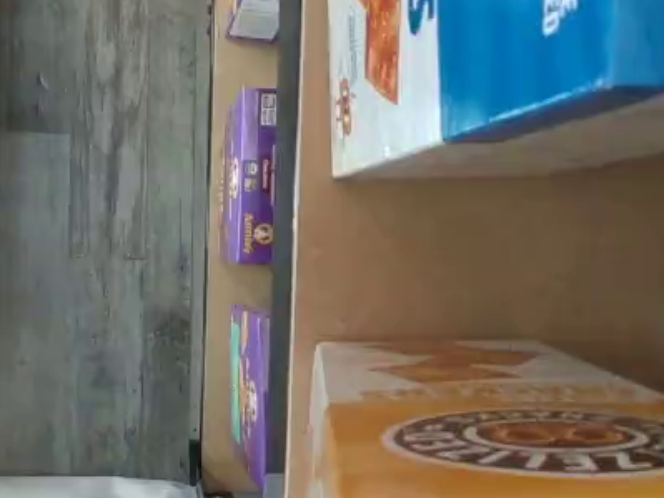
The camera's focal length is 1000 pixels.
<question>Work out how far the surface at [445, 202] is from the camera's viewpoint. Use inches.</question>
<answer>13.4</answer>
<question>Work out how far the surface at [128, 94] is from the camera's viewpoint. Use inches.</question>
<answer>40.6</answer>
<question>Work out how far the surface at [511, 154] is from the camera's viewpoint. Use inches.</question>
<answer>9.2</answer>
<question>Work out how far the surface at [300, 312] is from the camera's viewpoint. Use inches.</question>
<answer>13.1</answer>
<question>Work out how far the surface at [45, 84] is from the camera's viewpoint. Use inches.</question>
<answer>40.0</answer>
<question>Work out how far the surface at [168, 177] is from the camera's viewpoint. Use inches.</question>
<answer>40.9</answer>
